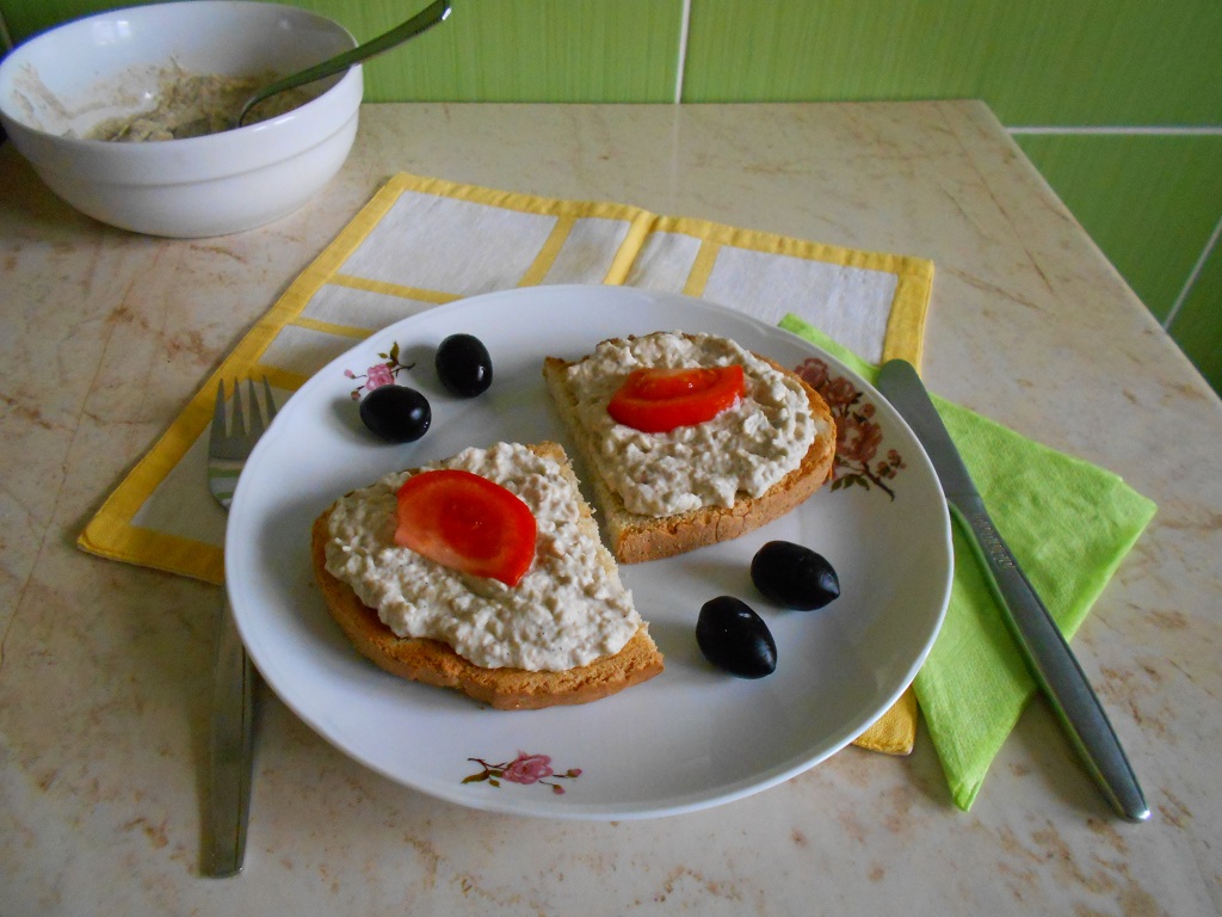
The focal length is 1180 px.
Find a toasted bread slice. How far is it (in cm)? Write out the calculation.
Pixel: (468, 672)
Opposite edges: (328, 609), (661, 670)
Span in pixels = √((661 - 328)² + (670 - 609)²) = 339 px
True span ≈ 10.2 cm
Distance = focal length × true span / span in pixels = 1180 × 10.2 / 339 = 35.5 cm
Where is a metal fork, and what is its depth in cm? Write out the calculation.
Pixel: (233, 653)
Opposite edges: (221, 877), (236, 382)
Span in pixels = √((236 - 221)² + (877 - 382)²) = 495 px
True span ≈ 14.9 cm
Distance = focal length × true span / span in pixels = 1180 × 14.9 / 495 = 35.5 cm
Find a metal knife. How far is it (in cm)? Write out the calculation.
Pixel: (1020, 598)
Opposite edges: (893, 359), (1137, 818)
Span in pixels = √((1137 - 893)² + (818 - 359)²) = 520 px
True span ≈ 16.8 cm
Distance = focal length × true span / span in pixels = 1180 × 16.8 / 520 = 38.1 cm
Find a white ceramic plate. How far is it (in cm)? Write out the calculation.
Pixel: (641, 721)
Opposite edges: (230, 530), (933, 633)
Span in pixels = √((933 - 230)² + (633 - 530)²) = 711 px
True span ≈ 22.7 cm
Distance = focal length × true span / span in pixels = 1180 × 22.7 / 711 = 37.7 cm
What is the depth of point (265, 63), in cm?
57.8
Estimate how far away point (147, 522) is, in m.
0.414
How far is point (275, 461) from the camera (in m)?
0.417
